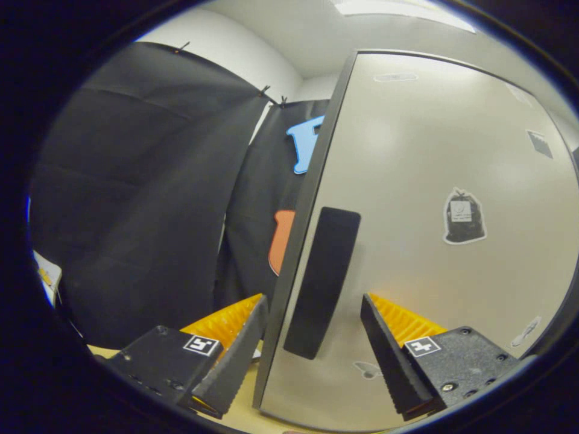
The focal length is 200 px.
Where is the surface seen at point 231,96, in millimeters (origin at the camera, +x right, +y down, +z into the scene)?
(-334, -723, 819)

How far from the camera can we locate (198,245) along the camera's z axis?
799 millimetres

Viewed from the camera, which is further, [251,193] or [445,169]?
[251,193]

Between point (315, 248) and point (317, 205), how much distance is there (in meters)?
0.051

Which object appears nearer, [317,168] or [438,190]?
[438,190]

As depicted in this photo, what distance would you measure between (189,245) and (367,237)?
31.58 inches

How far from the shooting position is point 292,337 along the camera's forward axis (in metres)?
0.132

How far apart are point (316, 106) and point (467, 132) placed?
3.239ft

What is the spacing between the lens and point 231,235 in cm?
92.3

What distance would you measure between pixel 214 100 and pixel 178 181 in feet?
1.632

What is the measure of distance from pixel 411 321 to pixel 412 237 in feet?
0.247

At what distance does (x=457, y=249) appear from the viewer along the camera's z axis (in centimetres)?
10.7

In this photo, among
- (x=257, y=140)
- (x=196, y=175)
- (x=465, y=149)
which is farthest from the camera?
(x=257, y=140)

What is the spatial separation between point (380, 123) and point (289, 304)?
0.222m

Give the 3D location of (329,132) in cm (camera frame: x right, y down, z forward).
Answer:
(4.1, -10.5, 19.0)

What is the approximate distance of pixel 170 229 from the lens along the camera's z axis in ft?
2.278

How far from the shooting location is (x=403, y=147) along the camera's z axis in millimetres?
147

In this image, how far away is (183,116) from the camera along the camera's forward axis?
667 mm

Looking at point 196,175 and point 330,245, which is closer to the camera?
point 330,245

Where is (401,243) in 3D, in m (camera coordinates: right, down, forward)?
(0.088, 0.024, 0.133)

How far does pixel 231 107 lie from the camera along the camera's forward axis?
0.842m

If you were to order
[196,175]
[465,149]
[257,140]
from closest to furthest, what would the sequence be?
[465,149] → [196,175] → [257,140]

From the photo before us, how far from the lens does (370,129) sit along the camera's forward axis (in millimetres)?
167
